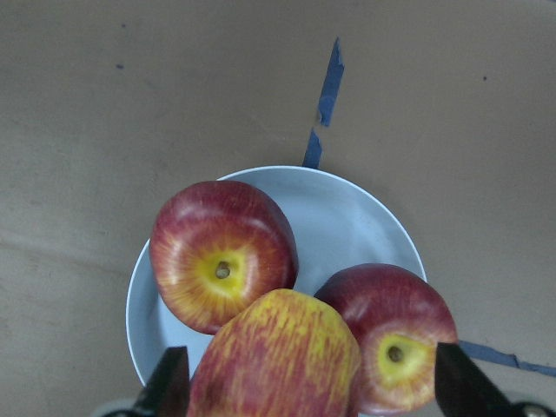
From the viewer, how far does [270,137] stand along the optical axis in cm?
25.2

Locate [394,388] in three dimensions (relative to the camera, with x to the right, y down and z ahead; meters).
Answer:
(0.055, 0.085, 0.191)

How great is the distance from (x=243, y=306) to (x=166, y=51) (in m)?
0.159

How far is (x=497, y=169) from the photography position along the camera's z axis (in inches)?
10.32

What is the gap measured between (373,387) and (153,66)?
0.216 metres

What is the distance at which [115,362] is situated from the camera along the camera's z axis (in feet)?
0.854

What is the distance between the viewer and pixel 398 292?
7.81 inches

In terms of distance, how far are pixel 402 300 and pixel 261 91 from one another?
0.481ft

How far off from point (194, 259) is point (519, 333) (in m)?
0.230

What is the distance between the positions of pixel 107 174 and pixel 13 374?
144 mm

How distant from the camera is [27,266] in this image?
9.88 inches

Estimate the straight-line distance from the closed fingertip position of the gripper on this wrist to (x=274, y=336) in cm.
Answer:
2.6

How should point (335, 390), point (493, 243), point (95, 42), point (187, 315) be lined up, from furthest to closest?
point (493, 243) > point (95, 42) > point (187, 315) > point (335, 390)

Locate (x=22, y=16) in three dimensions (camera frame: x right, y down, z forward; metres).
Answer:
(-0.152, -0.115, 0.237)

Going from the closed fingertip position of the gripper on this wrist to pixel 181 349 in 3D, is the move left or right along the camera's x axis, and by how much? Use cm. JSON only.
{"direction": "left", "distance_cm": 4.7}

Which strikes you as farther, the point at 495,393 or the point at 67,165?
the point at 67,165

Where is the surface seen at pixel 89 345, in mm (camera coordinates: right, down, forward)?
(-121, 87, 258)

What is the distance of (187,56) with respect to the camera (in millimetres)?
244

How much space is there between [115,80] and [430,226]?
0.715 feet

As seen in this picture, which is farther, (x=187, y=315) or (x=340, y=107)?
(x=340, y=107)

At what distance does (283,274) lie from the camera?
192 millimetres

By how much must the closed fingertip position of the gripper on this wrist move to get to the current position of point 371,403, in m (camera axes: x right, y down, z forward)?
(0.031, 0.033, 0.028)

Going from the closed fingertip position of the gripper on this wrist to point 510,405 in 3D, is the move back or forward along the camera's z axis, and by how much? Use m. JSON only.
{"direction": "back", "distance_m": 0.052}

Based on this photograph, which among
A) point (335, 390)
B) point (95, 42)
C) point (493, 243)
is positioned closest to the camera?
point (335, 390)

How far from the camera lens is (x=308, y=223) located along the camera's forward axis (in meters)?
0.254

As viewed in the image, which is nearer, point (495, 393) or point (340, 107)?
point (495, 393)

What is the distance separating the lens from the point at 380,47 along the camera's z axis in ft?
0.821
